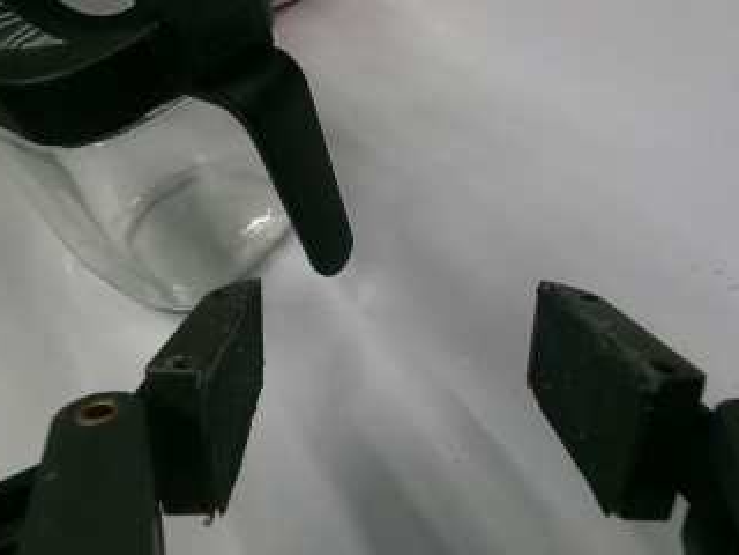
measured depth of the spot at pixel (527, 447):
12.2 centimeters.
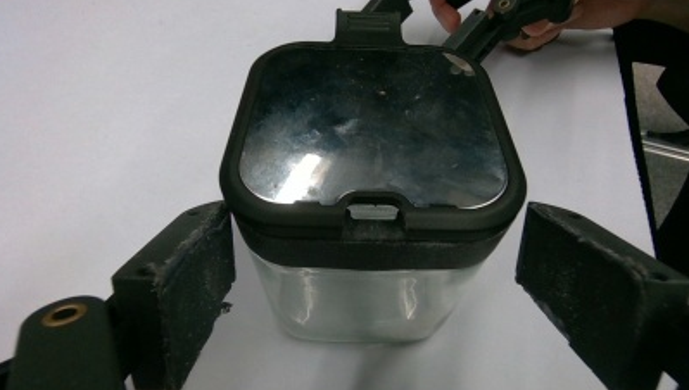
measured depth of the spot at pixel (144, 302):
6.3 centimeters.
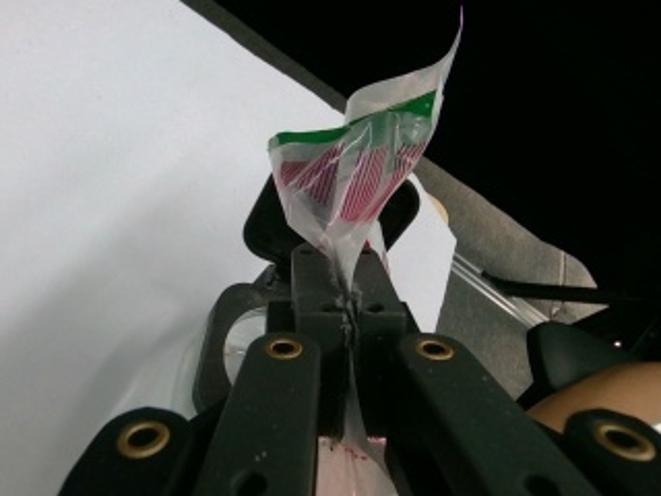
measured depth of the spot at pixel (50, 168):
30.3 centimeters.
